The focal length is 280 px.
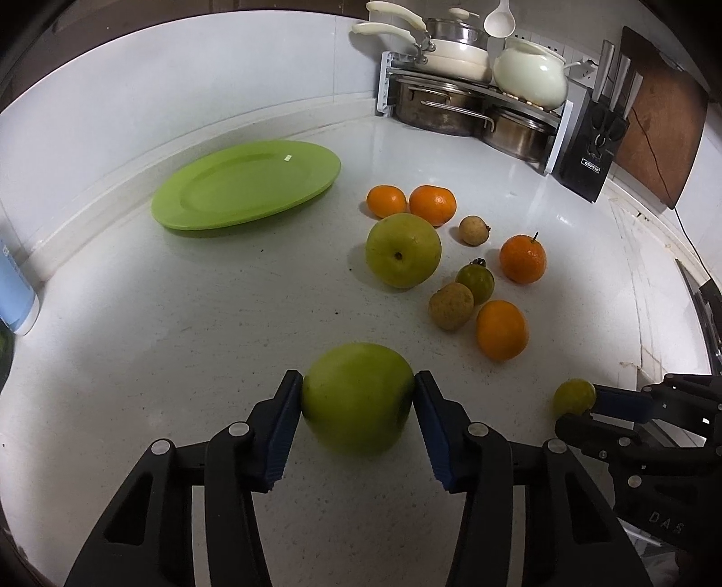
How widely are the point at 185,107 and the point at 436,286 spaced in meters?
0.397

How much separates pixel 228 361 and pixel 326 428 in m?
0.085

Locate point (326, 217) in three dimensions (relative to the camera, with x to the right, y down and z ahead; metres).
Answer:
(-0.028, -0.081, 0.243)

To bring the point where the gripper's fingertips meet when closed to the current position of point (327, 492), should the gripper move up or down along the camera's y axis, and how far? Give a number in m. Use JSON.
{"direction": "down", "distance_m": 0.053}

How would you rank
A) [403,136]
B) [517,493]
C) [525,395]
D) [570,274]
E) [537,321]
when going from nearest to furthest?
1. [517,493]
2. [525,395]
3. [537,321]
4. [570,274]
5. [403,136]

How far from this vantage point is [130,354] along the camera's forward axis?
0.470 ft

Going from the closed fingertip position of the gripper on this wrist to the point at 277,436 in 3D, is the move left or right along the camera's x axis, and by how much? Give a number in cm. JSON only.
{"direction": "left", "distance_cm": 2.5}

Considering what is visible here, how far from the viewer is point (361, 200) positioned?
26.7 centimetres

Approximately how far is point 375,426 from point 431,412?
2.1 centimetres

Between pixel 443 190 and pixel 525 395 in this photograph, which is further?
pixel 443 190

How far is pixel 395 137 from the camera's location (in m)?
0.428

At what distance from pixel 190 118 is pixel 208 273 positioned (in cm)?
27.7

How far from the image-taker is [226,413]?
129 millimetres

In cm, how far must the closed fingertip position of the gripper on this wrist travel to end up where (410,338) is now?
5.1

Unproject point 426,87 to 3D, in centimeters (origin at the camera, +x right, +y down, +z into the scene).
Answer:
(13.7, -43.6, 41.1)

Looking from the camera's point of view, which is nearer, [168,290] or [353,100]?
[168,290]

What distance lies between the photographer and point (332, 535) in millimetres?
94

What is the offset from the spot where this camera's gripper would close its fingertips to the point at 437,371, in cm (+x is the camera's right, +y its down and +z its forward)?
(4.7, 0.3, 2.2)

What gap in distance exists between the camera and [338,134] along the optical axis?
422 millimetres

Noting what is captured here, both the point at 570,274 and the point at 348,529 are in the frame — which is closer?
the point at 348,529

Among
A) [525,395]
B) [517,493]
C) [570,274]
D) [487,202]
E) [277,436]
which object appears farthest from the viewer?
[487,202]

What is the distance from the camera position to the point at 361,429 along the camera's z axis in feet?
0.302

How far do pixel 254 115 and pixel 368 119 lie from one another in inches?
11.02

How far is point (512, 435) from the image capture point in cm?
12.6

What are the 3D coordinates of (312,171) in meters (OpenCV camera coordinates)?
(-0.051, -0.154, 0.285)

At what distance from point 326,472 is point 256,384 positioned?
0.061 m

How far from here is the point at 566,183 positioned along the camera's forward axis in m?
0.391
